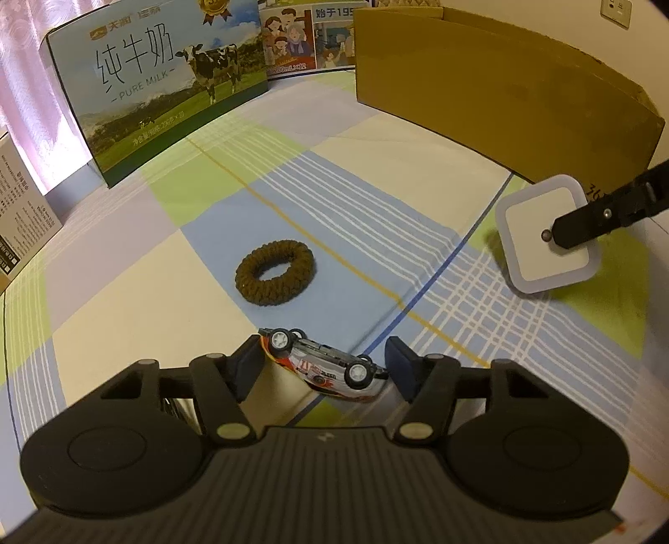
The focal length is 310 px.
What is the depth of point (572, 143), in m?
0.190
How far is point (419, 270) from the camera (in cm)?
19.7
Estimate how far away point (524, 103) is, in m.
0.205
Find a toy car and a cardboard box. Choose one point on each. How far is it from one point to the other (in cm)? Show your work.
Toy car: pixel (335, 373), depth ≈ 12.9 cm
Cardboard box: pixel (507, 91), depth ≈ 21.0 cm
Offset across the image ≈ 25.5 cm
Depth offset = 21.0 - 12.9 = 8.1 cm
Distance = √(offset across the image² + depth offset²) = √(25.5² + 8.1²) = 26.8 cm
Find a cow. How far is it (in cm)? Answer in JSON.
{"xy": [210, 65], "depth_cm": 31.0}
